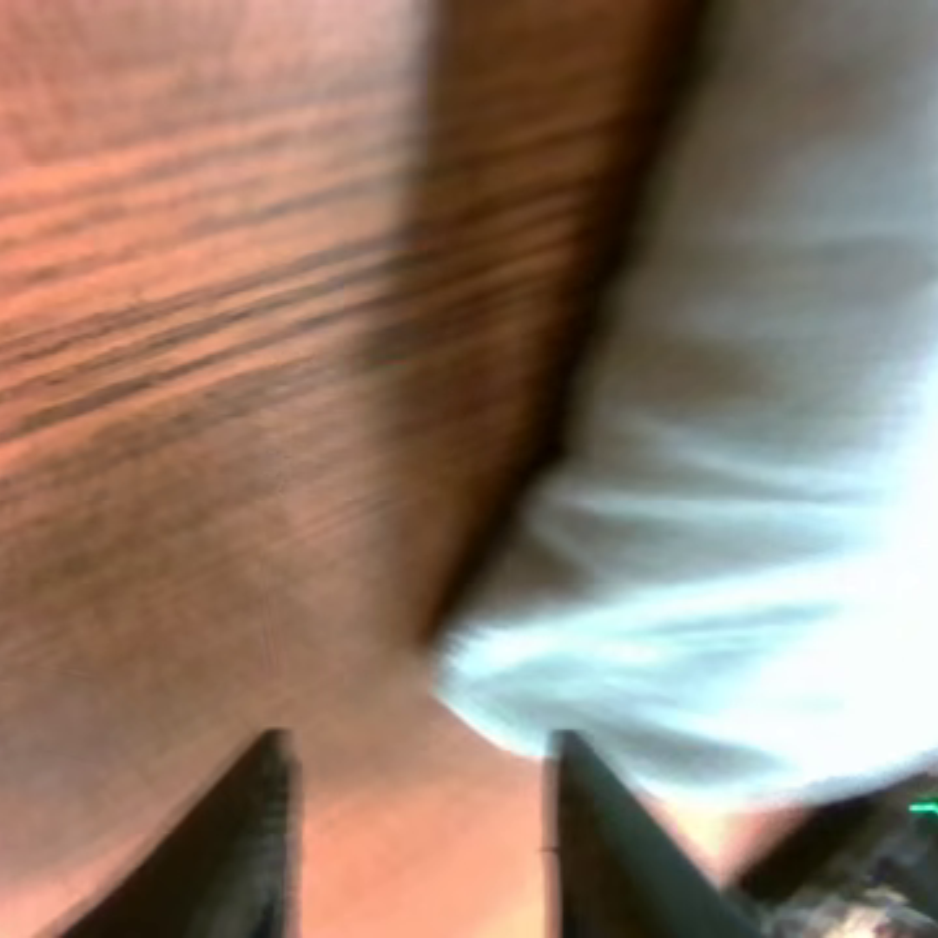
1. in the cam frame, jaws up or down toward the fabric seen at column 915, row 381
up
2. distance left right from fingers to the fabric seen at column 915, row 381? Use cm.
right: 5.0 cm
3. Looking down the gripper's axis, how far ahead of the tips is the fabric seen at column 915, row 381? Use cm.
approx. 0.9 cm
